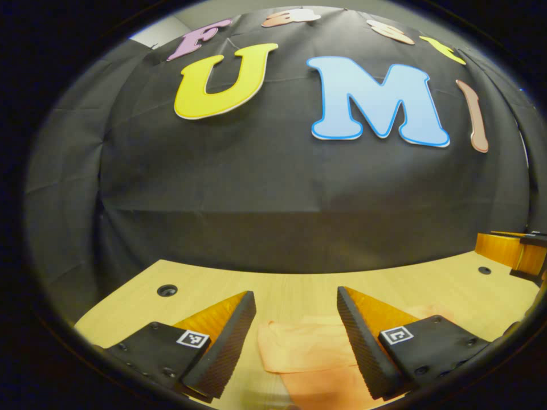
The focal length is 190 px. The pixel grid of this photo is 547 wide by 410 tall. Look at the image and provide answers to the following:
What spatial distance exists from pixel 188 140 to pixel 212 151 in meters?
0.09

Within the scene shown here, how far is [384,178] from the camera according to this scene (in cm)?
36.5

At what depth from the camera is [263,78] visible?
372mm

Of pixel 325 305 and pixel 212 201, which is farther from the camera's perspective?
pixel 212 201

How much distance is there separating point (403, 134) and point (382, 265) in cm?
40.2

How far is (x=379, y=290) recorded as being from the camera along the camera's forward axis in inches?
12.79

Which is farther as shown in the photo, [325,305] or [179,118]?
[179,118]

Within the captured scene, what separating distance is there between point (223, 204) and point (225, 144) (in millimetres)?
170

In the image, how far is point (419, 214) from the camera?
1.204 feet

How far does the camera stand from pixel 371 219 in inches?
15.39

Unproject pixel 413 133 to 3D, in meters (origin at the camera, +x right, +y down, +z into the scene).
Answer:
(0.342, -0.209, 0.322)

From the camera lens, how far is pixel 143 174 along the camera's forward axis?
1.601 feet

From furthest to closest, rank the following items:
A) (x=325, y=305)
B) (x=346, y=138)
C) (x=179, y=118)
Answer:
(x=179, y=118) → (x=346, y=138) → (x=325, y=305)

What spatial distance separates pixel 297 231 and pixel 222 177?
23.7 cm

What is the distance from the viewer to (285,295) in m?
0.36

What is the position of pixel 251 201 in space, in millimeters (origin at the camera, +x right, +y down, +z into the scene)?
(-53, -10, 432)

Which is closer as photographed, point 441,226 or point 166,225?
point 441,226

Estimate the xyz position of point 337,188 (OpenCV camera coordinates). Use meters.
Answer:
(0.142, -0.042, 0.391)

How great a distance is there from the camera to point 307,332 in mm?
237

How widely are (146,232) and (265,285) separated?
468mm

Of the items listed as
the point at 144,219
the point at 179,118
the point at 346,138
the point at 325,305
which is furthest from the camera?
the point at 144,219

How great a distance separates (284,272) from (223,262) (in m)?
0.18

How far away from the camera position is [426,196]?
0.35 metres
